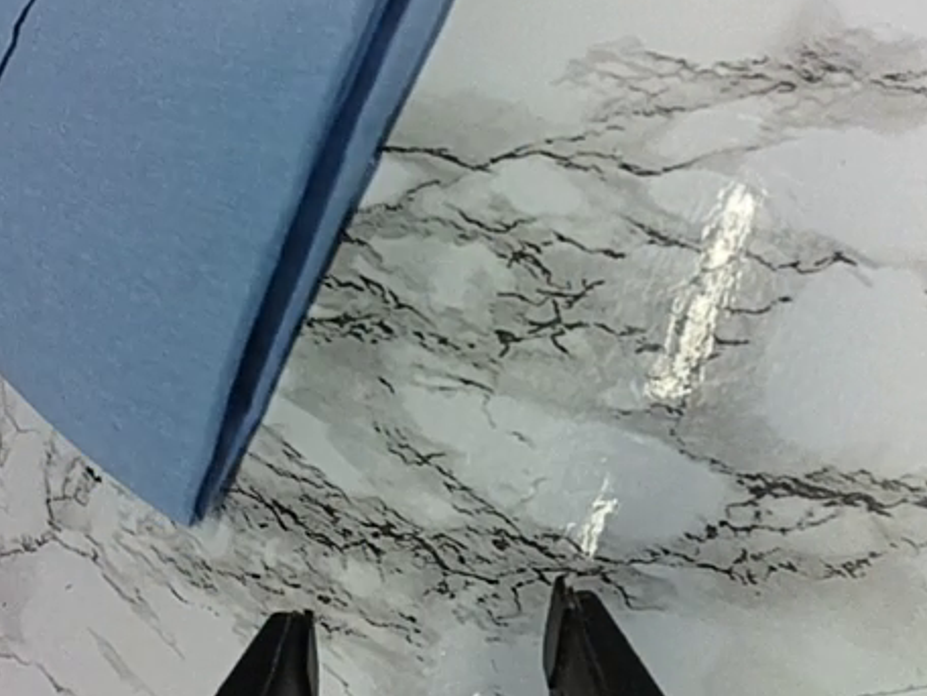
Q1. Would you say the blue shirt at pixel (159, 110) is less than 6 centimeters from the gripper's fingertips? Reply YES or NO.
A1. NO

